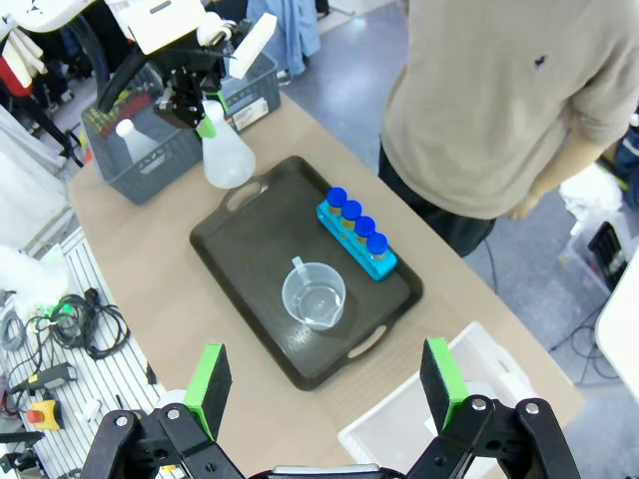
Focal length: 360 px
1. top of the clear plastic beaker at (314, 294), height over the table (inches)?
3.8 inches
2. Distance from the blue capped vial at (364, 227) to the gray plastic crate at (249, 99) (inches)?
15.7 inches
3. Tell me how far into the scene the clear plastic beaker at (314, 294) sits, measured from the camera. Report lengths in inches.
25.7 inches
